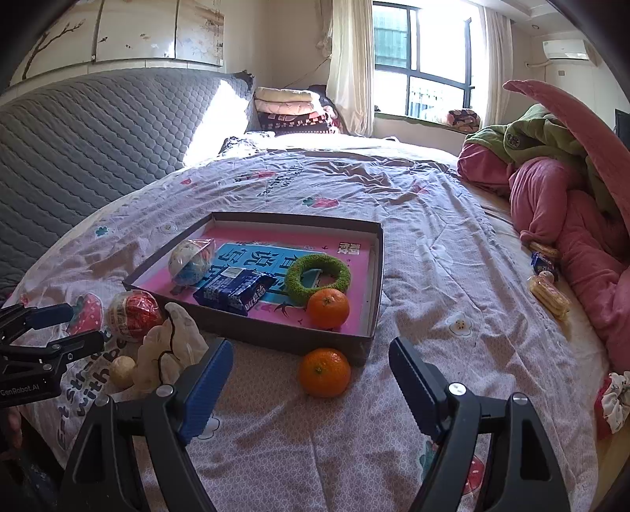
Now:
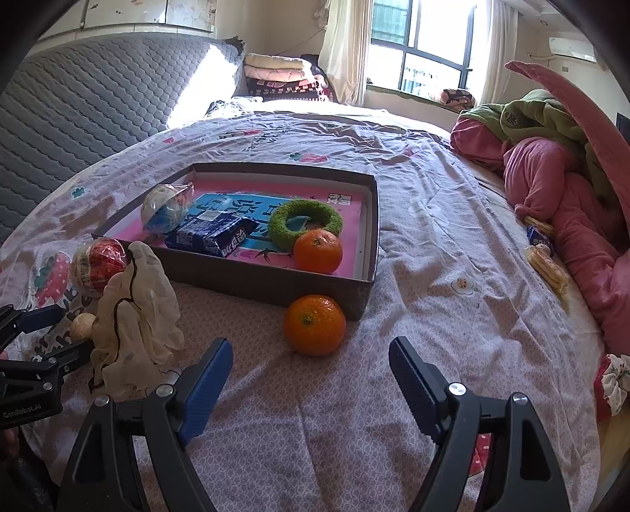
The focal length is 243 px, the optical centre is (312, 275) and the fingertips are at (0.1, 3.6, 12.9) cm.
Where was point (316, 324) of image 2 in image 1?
[325, 374]
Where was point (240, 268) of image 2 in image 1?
[262, 324]
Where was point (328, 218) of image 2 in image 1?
[338, 273]
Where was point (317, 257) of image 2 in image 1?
[327, 314]
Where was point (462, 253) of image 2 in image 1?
[463, 294]
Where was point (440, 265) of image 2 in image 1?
[440, 309]
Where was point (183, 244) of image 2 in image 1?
[210, 299]
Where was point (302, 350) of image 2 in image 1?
[314, 393]
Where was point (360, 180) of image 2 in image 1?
[369, 228]
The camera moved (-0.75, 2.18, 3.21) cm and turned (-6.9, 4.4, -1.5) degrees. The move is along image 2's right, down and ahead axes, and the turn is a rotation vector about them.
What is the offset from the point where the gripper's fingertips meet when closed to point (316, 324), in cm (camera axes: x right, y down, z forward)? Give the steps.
In image 1: (325, 374)
Lens distortion: too large to triangulate
Depth ≈ 13.9 cm
Right of the camera = (x − centre x) × depth ÷ focal length = (316 − 312) × 13.9 ÷ 243 = 0.2 cm
Down from the camera = (y − centre y) × depth ÷ focal length = (324 − 275) × 13.9 ÷ 243 = 2.8 cm
Offset = (right, down, depth) − fingertips = (0.2, 2.8, 13.9) − (0.1, 3.6, 12.9) = (0.1, -0.8, 1.0) cm
If I closed now, would that point be between the fingertips? maybe
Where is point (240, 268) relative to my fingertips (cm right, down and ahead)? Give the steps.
In image 1: (262, 324)
Lens distortion: too large to triangulate
Depth ≈ 16.2 cm
Right of the camera ≈ -5.0 cm
Down from the camera ≈ -0.5 cm
Offset = (right, down, depth) − fingertips = (-5.0, -0.5, 16.2) − (0.1, 3.6, 12.9) = (-5.1, -4.1, 3.3) cm
If I closed now, would that point be between the fingertips? no
